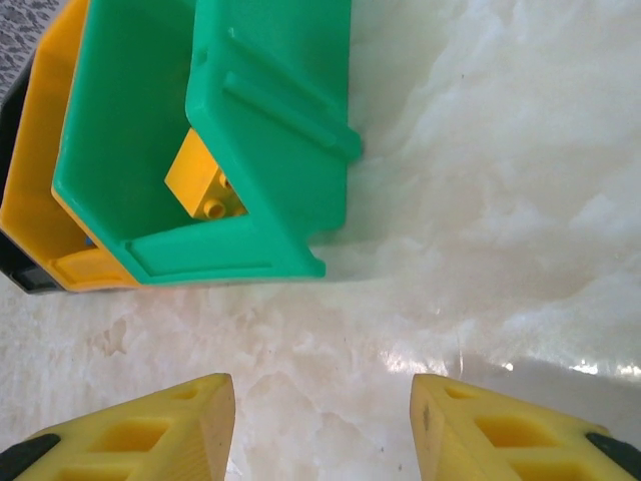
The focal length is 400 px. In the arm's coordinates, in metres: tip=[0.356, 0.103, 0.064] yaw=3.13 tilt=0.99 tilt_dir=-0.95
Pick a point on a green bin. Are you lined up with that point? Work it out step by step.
Green bin: pixel (270, 130)
Spot straight below the gripper: (428, 383)
Gap right in the image ≈ -0.018 m
Gap up in the image ≈ 0.078 m
Image right, in the arm's axes = (cos(yaw), sin(yaw)) = (cos(3.13), sin(3.13)) = (-1.000, 0.012)
Image up, in the arm's axes = (-sin(yaw), cos(yaw)) = (-0.012, -1.000)
Move = gap right * image right + gap up * image up = -0.018 * (-1.000, 0.012) + 0.078 * (-0.012, -1.000) = (0.017, -0.078) m
New position = tip + move = (0.356, 0.103) + (0.017, -0.078) = (0.373, 0.025) m
Distance to move = sqrt(0.017^2 + (-0.078)^2) = 0.080 m
Lined up (within 0.02 m)? 0.080 >= 0.02, so no
